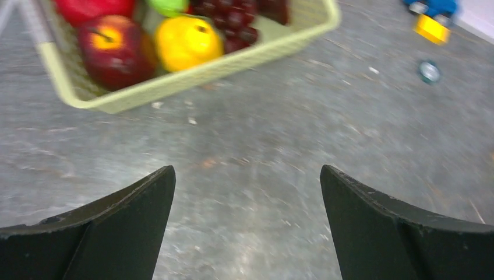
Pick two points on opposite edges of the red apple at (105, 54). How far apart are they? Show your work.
Real span ≈ 5.6 cm
Edges: (84, 62), (142, 41)
Span in pixels = √((142 - 84)² + (62 - 41)²) = 62 px
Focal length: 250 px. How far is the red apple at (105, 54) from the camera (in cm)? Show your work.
Depth = focal length · real span / span in pixels = 250 · 5.6 / 62 = 22.6 cm
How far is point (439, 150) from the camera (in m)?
0.407
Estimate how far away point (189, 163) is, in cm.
31.5
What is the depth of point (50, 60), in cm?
21.5
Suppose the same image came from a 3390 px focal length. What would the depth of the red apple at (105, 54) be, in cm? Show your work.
Depth = focal length · real span / span in pixels = 3390 · 5.6 / 62 = 306.2 cm
